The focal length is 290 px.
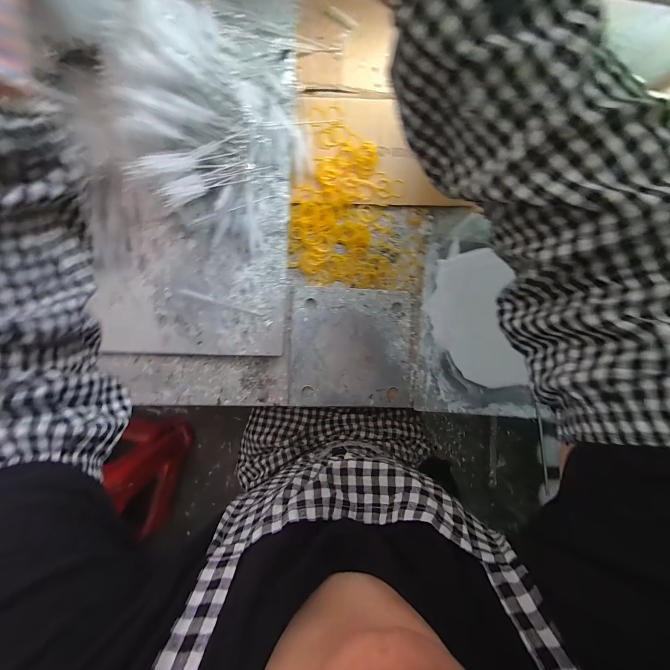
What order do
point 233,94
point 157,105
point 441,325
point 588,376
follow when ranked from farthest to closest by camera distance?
point 441,325, point 233,94, point 157,105, point 588,376

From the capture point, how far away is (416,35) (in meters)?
0.150

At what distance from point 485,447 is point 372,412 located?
88.6 centimetres

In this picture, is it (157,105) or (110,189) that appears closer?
(157,105)

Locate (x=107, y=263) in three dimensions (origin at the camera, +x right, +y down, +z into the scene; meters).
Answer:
(-0.318, -0.100, 0.410)

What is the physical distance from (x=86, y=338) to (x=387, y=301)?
38.3 centimetres

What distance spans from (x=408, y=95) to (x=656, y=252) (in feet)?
0.549

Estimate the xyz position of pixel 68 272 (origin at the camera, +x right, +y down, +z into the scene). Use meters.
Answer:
(-0.208, -0.049, 0.229)

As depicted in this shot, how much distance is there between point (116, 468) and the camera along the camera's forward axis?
76.9 centimetres

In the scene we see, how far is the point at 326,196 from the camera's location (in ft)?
1.548

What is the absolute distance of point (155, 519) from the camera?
0.890 meters

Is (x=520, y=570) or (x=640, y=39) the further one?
(x=640, y=39)

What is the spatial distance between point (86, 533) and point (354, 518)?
0.677 ft

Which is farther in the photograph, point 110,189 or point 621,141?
point 110,189

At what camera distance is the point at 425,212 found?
491 mm

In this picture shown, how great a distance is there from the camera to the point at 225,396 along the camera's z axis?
1.495 feet

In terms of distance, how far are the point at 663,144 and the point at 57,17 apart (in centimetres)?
34.5

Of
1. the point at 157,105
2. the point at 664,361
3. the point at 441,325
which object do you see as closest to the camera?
the point at 664,361

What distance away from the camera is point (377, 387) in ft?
1.580

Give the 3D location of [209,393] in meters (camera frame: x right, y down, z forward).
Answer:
(-0.194, 0.091, 0.454)

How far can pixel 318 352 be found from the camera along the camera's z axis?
47.1 centimetres

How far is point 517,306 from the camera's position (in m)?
0.236

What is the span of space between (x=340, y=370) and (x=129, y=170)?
0.373 meters
